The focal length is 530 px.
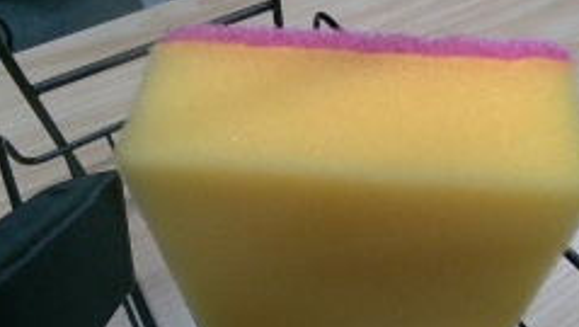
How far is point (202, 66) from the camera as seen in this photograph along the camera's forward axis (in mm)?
84

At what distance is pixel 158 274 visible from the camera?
0.225 m

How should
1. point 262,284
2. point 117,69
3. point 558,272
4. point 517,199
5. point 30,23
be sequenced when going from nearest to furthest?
point 517,199, point 262,284, point 558,272, point 117,69, point 30,23

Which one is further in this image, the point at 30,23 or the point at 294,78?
the point at 30,23

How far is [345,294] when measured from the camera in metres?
0.097

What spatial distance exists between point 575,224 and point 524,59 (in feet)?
0.089

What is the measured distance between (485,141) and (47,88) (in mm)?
181

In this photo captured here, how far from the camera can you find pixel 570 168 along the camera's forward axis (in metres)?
0.069

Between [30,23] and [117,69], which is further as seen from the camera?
[30,23]

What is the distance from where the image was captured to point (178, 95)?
81 millimetres

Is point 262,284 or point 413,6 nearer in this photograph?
point 262,284

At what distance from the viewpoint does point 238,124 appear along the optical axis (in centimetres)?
7.7

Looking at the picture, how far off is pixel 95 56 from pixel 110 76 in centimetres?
2.0

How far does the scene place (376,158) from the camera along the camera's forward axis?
0.073 m

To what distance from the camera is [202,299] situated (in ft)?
0.343

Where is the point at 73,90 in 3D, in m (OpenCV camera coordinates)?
(-0.118, -0.040, 0.300)

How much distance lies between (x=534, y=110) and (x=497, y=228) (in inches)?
0.73

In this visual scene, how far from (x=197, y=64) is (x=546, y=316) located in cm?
17.9

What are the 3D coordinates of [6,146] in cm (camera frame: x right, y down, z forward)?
(-10.6, -0.6, 20.8)

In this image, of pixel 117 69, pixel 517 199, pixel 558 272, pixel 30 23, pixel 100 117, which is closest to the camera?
pixel 517 199

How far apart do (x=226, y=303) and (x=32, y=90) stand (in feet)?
0.461

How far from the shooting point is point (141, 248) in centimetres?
23.4

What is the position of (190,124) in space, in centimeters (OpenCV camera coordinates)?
(-1.4, -0.6, 7.8)
